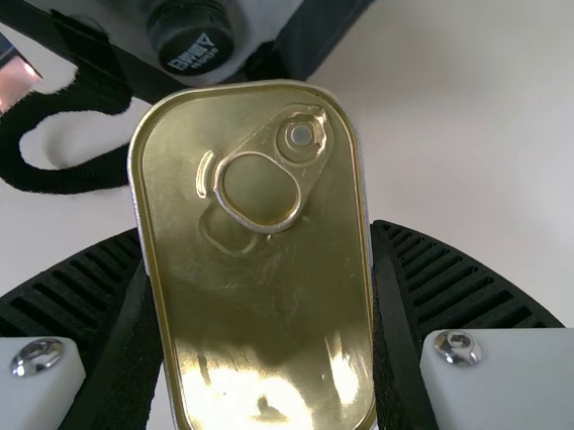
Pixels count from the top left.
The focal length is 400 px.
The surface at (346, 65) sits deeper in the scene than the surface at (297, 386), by 0.157 m.
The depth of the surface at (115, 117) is 0.244 m.
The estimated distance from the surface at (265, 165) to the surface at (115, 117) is 0.186 m.
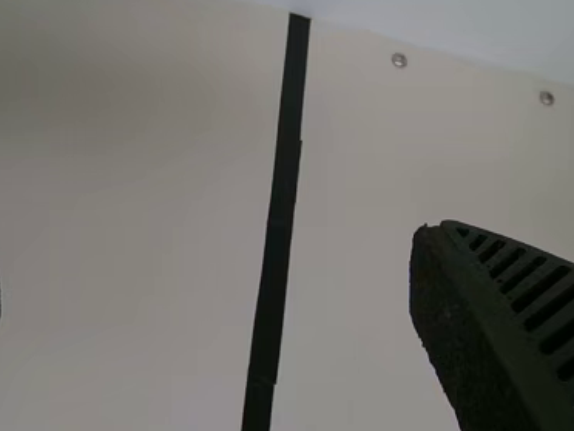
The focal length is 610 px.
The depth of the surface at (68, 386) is 0.356 m.
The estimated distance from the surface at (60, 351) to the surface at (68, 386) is 0.022 m.
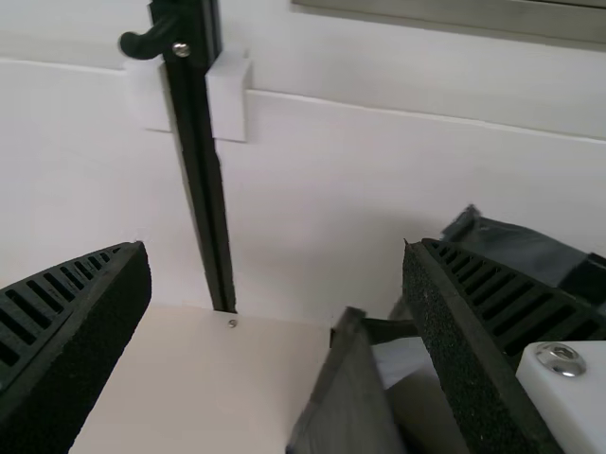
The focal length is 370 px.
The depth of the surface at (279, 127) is 0.336 m.
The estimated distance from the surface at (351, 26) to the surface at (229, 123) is 0.196 m.
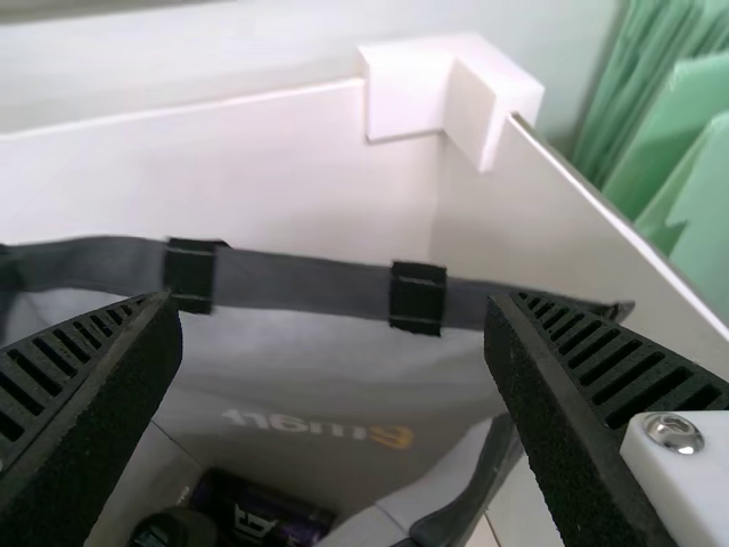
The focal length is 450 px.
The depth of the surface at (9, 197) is 0.308 m.
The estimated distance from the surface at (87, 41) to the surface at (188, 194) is 0.184 m.
